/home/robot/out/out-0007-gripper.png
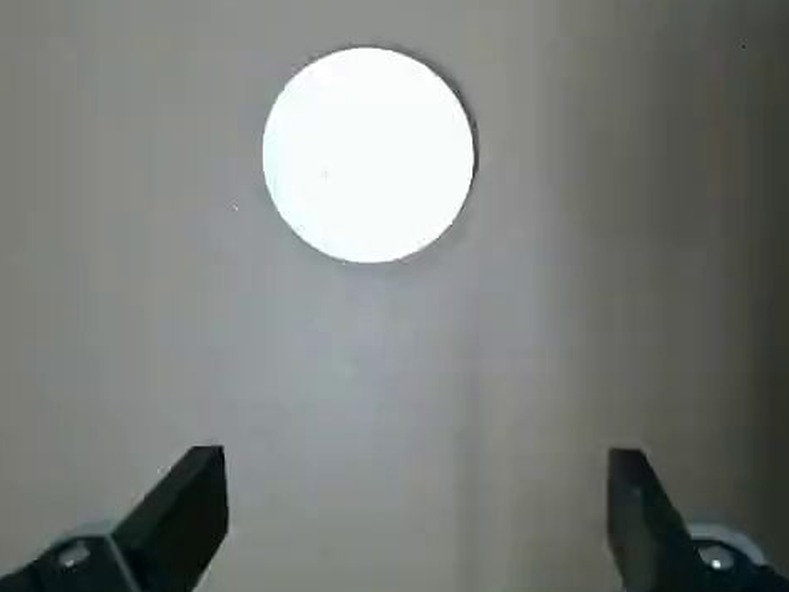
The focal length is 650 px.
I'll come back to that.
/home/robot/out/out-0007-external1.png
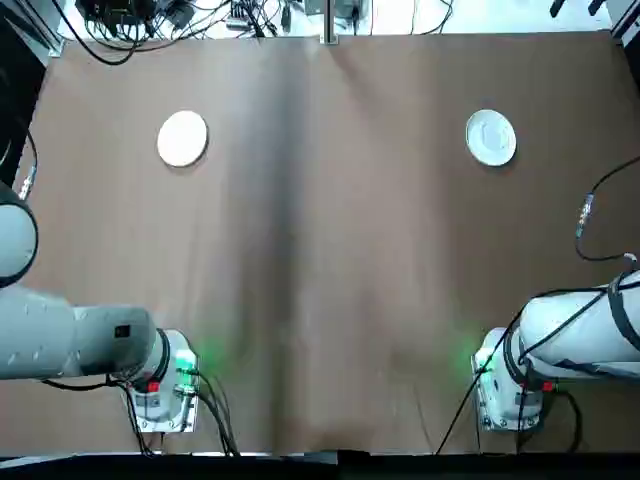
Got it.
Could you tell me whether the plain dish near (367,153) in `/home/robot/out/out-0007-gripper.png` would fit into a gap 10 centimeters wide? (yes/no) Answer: no
